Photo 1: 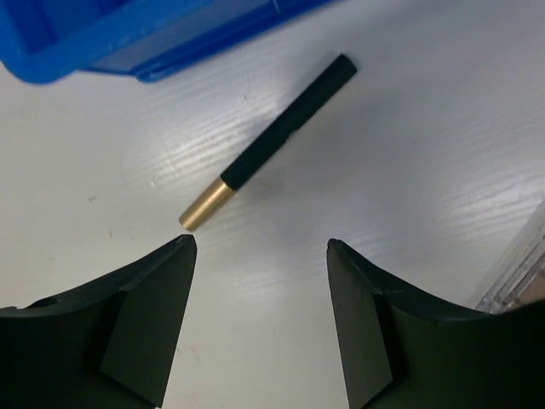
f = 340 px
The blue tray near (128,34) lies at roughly 4.4 inches from the camera.
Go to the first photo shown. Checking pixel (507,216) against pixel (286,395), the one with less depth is pixel (507,216).
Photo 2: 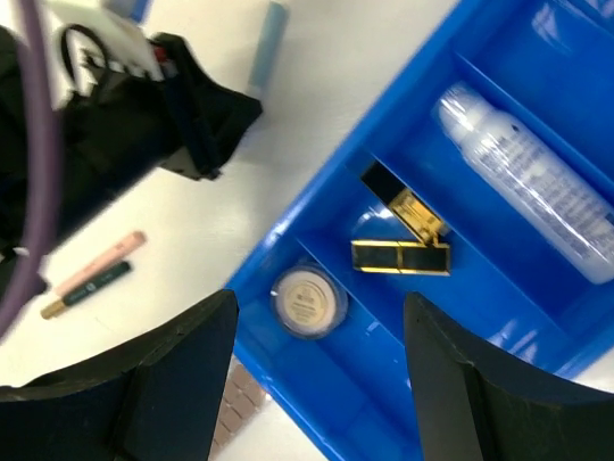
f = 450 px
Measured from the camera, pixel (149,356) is 3.6 inches away.
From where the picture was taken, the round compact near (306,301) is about 14.2 inches away.
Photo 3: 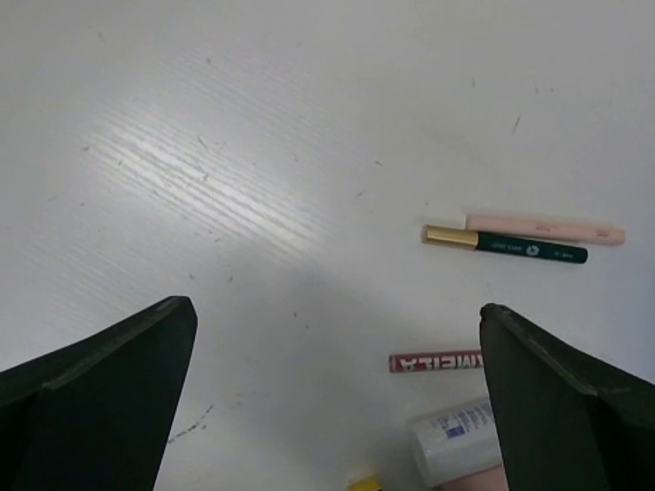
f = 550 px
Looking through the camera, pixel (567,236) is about 16.3 inches away.
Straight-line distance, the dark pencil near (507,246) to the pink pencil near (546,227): 1.4 inches.
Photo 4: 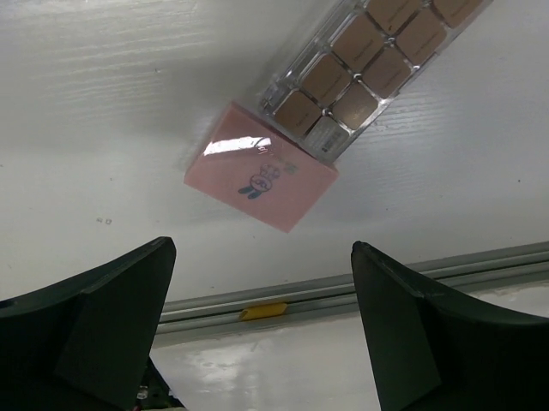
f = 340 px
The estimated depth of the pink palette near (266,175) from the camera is 7.5 inches.
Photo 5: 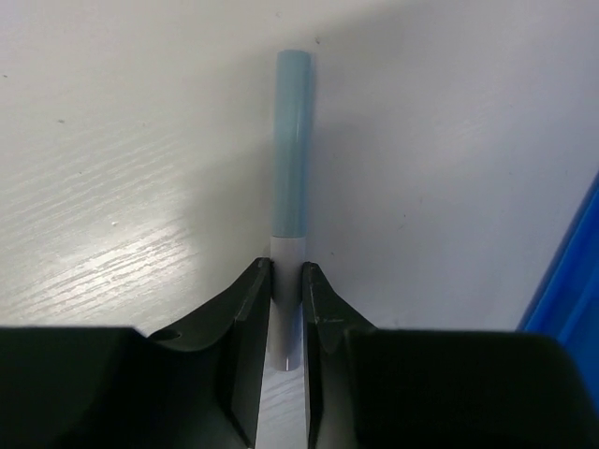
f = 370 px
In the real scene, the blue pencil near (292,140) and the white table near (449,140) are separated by 2.7 inches, point to point.
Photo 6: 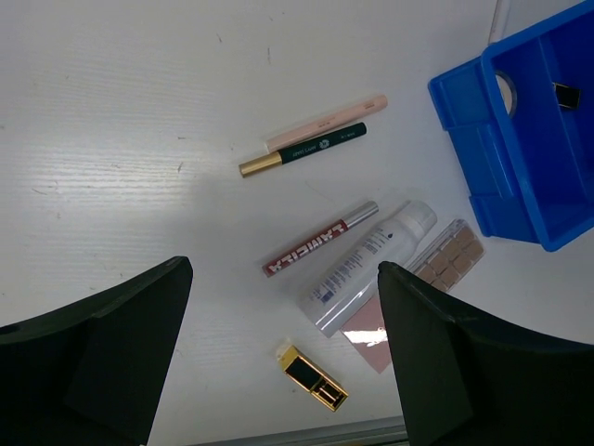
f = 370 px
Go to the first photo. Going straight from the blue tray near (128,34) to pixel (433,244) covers 7.3 inches.
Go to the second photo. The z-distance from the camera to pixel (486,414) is 2.6 inches.
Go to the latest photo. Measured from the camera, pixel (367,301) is 14.1 inches away.
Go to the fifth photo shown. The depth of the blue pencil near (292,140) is 5.5 inches.
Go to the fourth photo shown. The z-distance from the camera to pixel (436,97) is 7.1 inches.
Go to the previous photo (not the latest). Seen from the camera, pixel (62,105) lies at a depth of 5.1 inches.
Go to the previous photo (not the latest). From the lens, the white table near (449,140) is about 6.1 inches away.
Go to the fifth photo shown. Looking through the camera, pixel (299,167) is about 5.5 inches away.
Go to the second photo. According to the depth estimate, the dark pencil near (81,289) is 19.0 inches from the camera.
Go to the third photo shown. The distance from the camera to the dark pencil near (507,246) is 15.8 inches.
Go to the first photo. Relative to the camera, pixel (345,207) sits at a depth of 7.8 inches.
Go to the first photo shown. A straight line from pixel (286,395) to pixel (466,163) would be 7.9 inches long.
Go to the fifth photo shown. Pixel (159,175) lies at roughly 5.5 inches from the camera.
